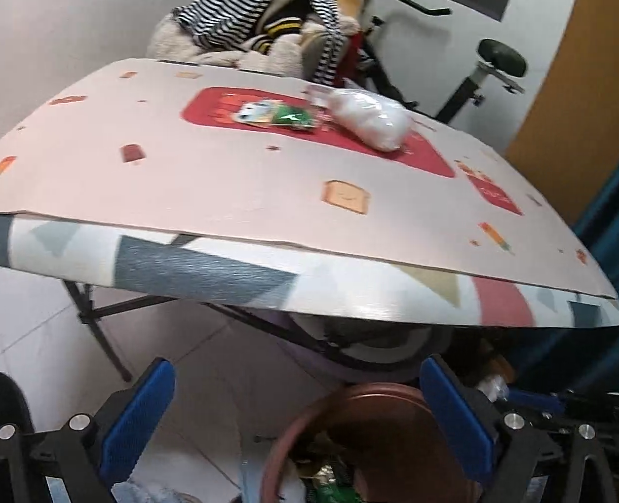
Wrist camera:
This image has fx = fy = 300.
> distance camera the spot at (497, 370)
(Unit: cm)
75.1
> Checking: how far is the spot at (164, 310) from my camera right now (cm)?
66.9
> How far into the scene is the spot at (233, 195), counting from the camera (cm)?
22.8
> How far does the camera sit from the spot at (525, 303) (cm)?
24.0
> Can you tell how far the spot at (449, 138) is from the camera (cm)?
55.4
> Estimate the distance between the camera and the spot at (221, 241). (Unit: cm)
19.3
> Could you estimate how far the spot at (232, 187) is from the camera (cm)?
23.4
